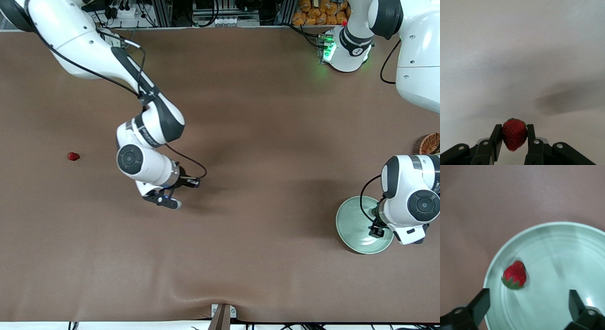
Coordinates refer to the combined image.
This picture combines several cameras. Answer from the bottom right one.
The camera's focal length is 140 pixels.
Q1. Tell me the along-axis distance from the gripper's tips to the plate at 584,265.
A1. 1.7 cm

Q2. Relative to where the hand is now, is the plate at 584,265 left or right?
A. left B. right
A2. B.

